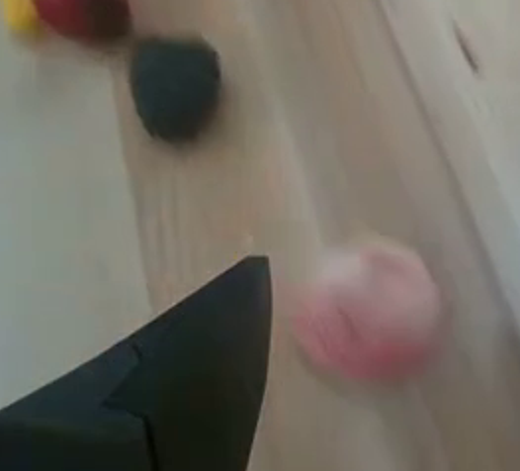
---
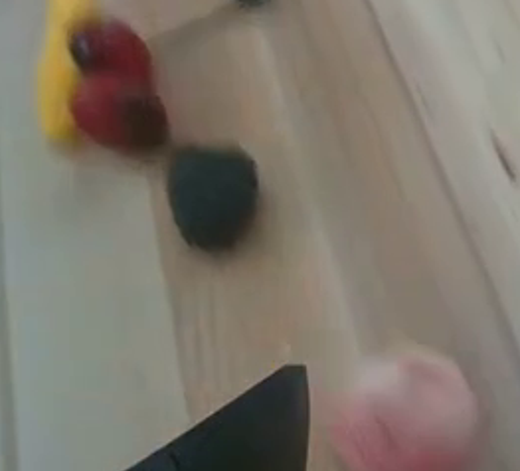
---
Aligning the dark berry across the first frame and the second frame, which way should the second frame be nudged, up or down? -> up
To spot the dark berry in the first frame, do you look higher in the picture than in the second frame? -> yes
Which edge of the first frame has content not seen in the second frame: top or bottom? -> bottom
